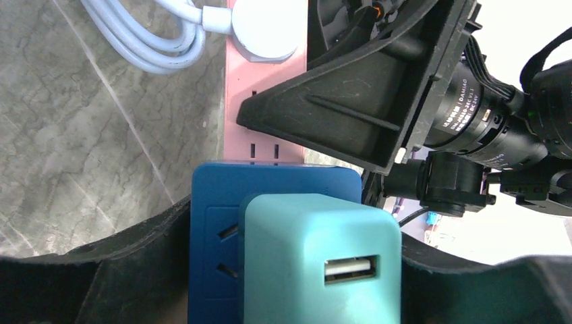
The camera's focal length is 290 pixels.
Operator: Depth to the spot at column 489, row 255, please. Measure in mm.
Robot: 856 mm.
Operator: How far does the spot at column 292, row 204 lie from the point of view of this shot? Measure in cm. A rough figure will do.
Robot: 7 cm.
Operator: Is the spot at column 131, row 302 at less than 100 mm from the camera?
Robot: Yes.
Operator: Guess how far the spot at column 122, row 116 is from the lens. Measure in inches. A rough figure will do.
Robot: 7 in.
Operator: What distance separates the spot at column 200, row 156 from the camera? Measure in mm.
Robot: 220 mm.
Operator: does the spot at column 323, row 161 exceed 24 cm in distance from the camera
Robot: Yes.
